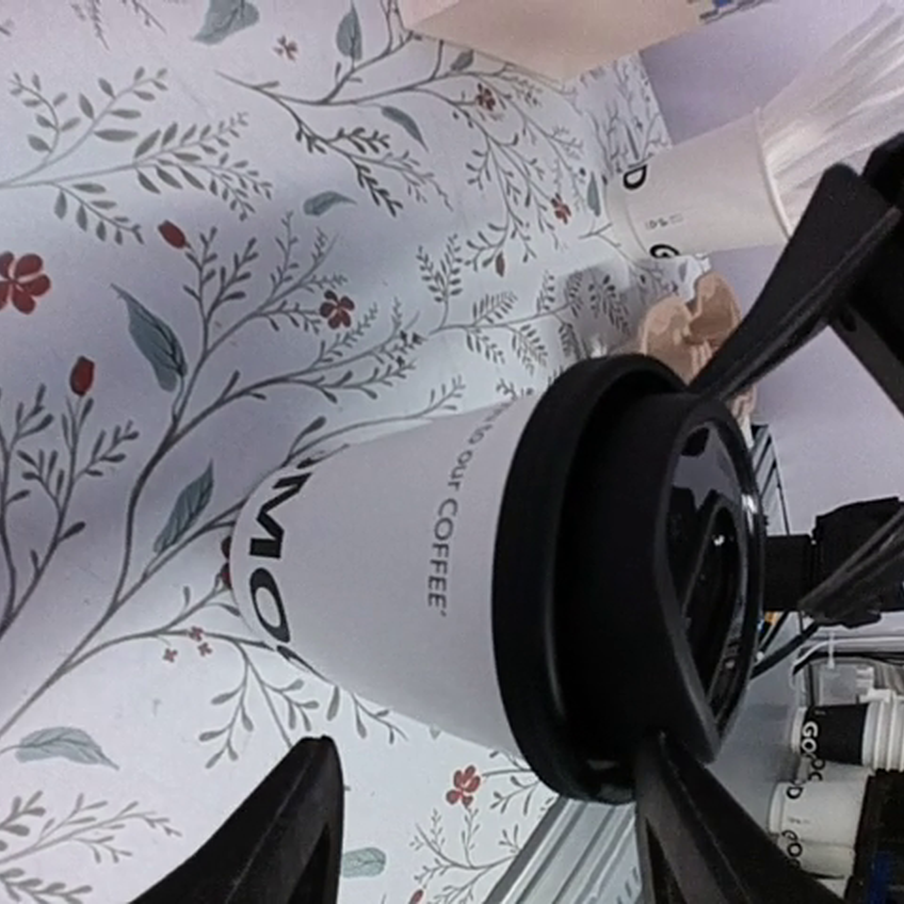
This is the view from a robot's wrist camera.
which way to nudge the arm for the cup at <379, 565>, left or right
Left.
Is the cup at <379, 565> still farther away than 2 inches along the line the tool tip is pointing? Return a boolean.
False
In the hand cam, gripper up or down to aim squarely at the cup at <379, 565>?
Up.
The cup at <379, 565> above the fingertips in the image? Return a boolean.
True.
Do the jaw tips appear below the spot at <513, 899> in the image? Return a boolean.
False.
